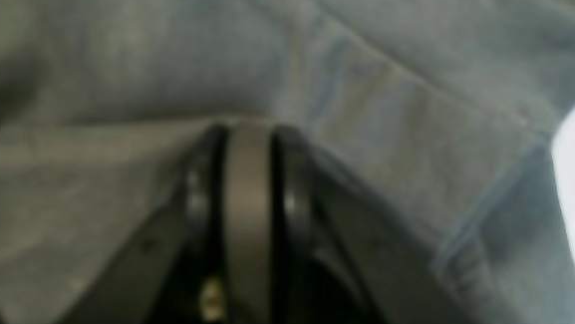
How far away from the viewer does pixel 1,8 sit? Close to 10.0 cm.
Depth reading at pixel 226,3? About 10.3 cm.
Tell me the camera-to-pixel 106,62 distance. Depth: 10.2 cm.
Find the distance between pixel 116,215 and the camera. Somewhere near 10.2 cm.
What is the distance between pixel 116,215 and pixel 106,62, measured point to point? Looks like 2.9 cm.
